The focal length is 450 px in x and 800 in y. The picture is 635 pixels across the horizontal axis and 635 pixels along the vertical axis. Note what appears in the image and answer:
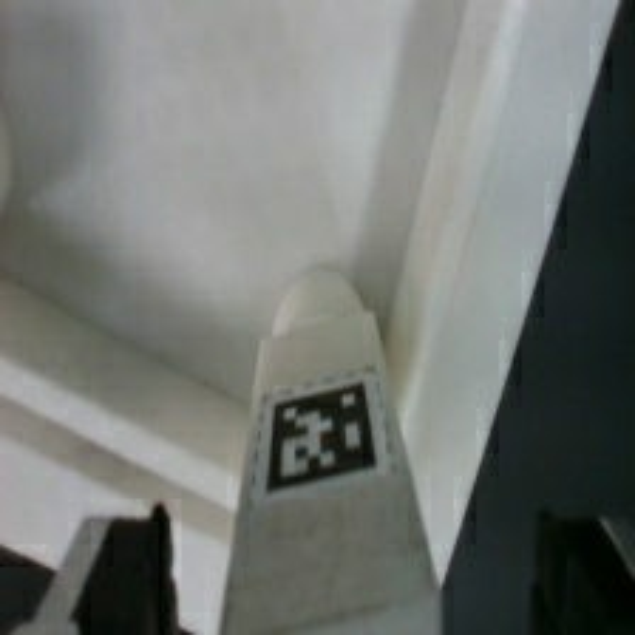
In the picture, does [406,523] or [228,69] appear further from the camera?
[228,69]

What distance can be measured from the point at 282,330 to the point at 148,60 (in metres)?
0.059

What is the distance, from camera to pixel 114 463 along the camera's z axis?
129 mm

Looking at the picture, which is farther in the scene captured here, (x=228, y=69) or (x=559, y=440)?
(x=559, y=440)

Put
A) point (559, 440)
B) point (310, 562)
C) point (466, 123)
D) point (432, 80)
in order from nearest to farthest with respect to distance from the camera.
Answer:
1. point (310, 562)
2. point (466, 123)
3. point (432, 80)
4. point (559, 440)

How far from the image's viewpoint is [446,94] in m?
0.134

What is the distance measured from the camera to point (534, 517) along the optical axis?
16.5 cm

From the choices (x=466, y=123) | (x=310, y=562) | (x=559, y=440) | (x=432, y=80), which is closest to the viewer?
(x=310, y=562)

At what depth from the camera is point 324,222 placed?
0.142m

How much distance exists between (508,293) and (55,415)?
125 millimetres

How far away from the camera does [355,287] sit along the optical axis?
0.145m

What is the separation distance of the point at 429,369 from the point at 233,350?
2.52 inches

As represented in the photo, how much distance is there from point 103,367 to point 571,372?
0.499 ft

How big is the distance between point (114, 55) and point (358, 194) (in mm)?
76

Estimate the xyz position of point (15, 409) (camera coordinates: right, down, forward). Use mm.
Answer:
(-88, 16, 128)

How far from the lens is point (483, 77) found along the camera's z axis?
10.9cm

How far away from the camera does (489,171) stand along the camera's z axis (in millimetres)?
114

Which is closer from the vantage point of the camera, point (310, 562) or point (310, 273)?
point (310, 562)

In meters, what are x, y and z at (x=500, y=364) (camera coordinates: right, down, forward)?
(0.049, 0.008, 0.123)

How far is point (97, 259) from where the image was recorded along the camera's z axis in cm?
14.2

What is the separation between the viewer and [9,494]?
0.425 ft

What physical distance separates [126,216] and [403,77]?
3.49 inches

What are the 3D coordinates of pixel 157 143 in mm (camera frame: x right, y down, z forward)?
(-50, -29, 136)
